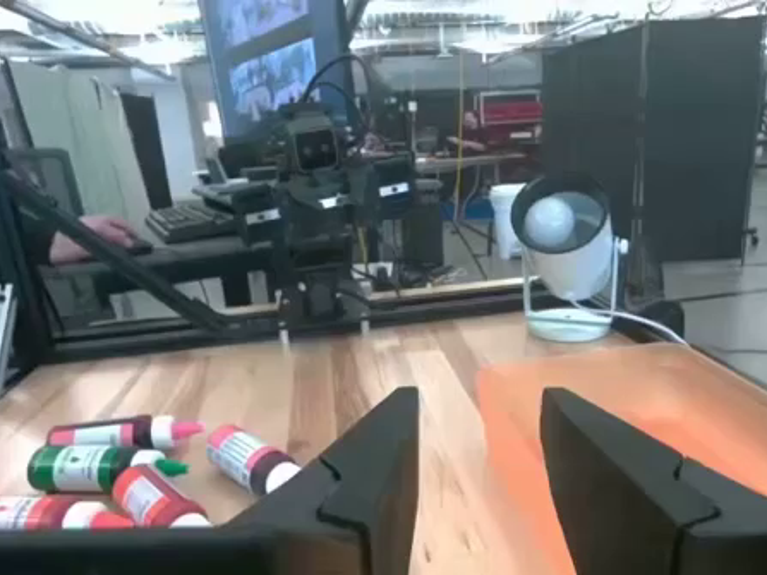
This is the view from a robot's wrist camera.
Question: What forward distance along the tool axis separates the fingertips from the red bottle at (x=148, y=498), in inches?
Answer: About 7.8 in

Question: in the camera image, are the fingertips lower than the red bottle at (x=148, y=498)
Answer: No

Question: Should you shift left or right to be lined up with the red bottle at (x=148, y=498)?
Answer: Left

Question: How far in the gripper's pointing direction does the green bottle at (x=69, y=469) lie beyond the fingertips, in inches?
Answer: About 9.7 in

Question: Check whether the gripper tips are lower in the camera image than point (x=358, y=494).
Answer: No

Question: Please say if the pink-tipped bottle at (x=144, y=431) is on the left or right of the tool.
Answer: Left

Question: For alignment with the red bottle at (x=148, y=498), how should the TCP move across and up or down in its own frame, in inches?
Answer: Left by 7.6 in, then down by 7.2 in

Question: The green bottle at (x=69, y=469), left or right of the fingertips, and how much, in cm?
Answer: Left by 27.6 cm

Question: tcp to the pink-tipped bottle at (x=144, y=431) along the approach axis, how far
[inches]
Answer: About 11.5 in

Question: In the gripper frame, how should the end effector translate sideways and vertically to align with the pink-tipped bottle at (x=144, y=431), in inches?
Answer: Left by 9.5 in, then down by 7.6 in

